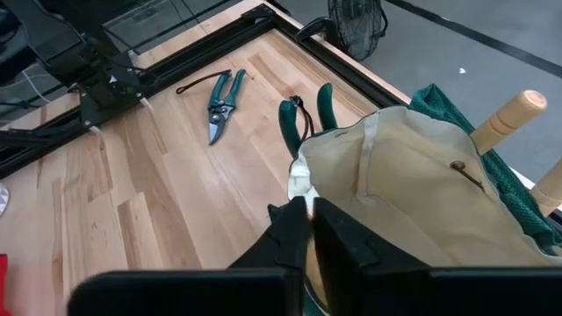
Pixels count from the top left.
> Suppose a robot labels objects in order along a horizontal pass, and the teal handle @ (x=328, y=122) gets a later label than the wooden handle @ (x=525, y=105). Did it start at the left or right?
A) right
B) left
A) right
> Pushing the teal handle @ (x=328, y=122) in a straight line until it touches the wooden handle @ (x=525, y=105): which way does the teal handle @ (x=328, y=122) travel in the camera's view, right or left?
A) right
B) left
A) right
